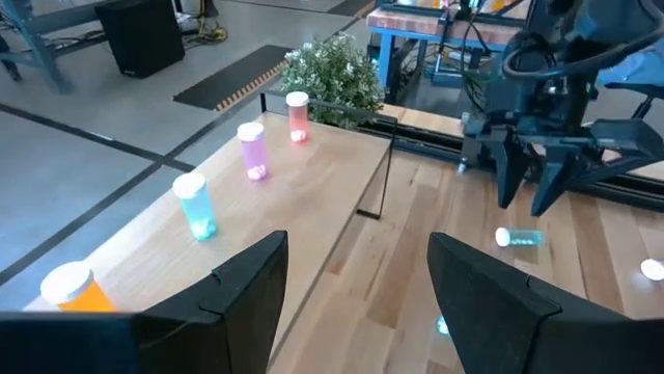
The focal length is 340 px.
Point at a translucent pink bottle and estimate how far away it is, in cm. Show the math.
Location: (296, 98)
Edge pixels: (297, 91), (297, 141)
Size in the image = 141 - 91 = 50 px
Actual size ≈ 6.4 cm
Distance = focal length × actual size / size in the image = 340 × 6.4 / 50 = 43.5 cm
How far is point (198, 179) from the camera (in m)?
0.29
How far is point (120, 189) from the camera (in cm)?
182.3
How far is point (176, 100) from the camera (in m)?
2.64
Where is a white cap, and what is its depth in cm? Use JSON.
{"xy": [67, 281], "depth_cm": 21.2}
